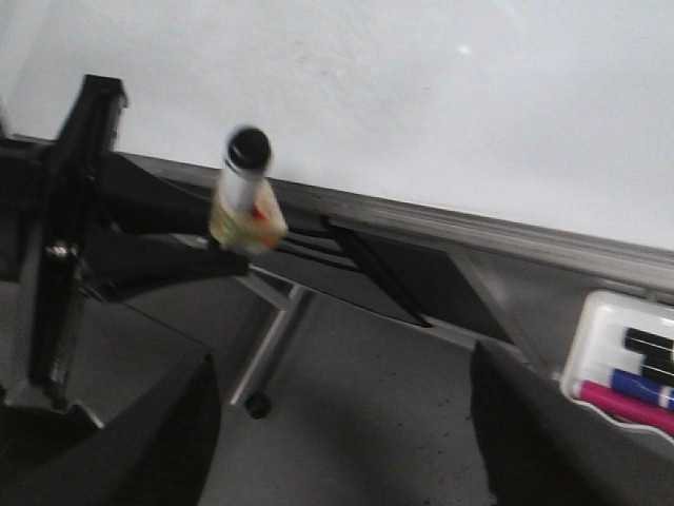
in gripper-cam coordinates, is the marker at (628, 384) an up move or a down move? Down.
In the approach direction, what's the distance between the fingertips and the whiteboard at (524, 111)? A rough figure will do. About 16 centimeters.
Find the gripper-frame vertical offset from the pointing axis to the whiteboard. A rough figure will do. Up by 4 centimeters.
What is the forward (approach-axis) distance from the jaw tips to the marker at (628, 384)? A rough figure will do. About 19 centimeters.
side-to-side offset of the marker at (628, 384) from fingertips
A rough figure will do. Right by 19 centimeters.
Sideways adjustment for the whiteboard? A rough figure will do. Right by 9 centimeters.
